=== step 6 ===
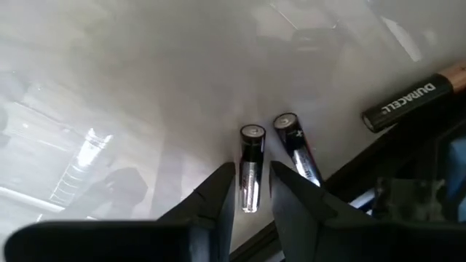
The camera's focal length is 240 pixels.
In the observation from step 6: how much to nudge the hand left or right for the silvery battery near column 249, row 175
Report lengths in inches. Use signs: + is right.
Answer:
-0.1
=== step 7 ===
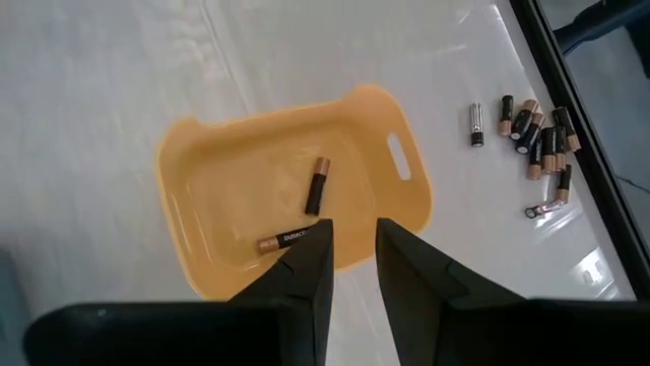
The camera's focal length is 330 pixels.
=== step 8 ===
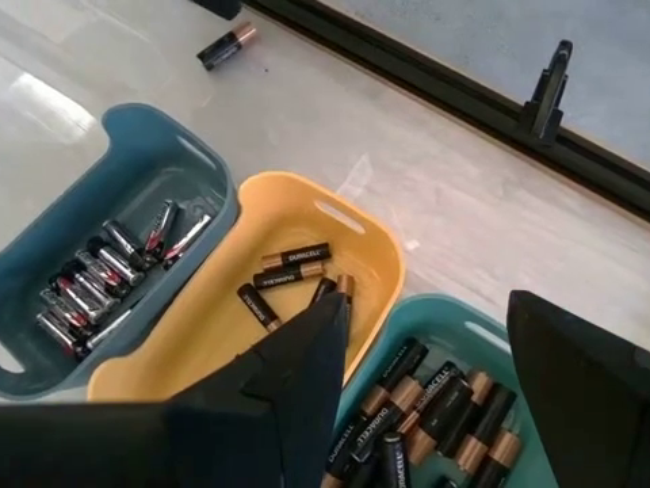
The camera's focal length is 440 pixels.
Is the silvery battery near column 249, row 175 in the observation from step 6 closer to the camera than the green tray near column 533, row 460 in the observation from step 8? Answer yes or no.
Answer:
Yes
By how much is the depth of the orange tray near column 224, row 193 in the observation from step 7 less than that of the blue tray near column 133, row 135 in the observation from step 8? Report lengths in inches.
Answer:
1.8
